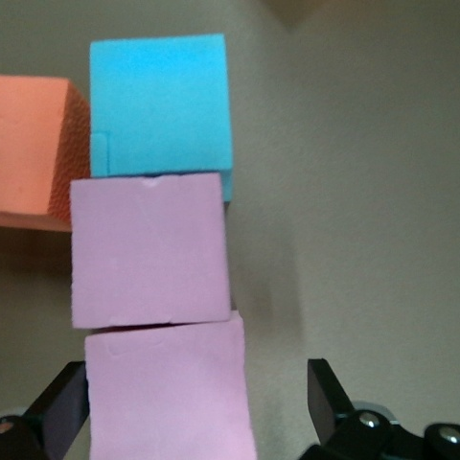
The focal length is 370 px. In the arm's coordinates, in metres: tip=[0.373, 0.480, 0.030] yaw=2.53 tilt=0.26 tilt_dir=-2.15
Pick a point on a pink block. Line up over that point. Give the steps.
Pink block: pixel (169, 397)
Spot straight below the gripper: (199, 366)
Offset right in the picture ≈ -0.009 m
Offset up in the picture ≈ -0.004 m
Picture right, in the arm's axes = (cos(yaw), sin(yaw)) = (cos(2.53), sin(2.53)) = (-0.819, 0.574)
Picture up, in the arm's axes = (-sin(yaw), cos(yaw)) = (-0.574, -0.819)
Move = offset right × picture right + offset up × picture up = -0.009 × (-0.819, 0.574) + (-0.004) × (-0.574, -0.819) = (0.010, -0.002) m
New position = tip + move = (0.373, 0.480) + (0.010, -0.002) = (0.383, 0.478) m
Length of the move = √(0.010² + (-0.002)²) = 0.010 m
Lined up before the move (within 0.02 m)? 0.010 < 0.02, so yes
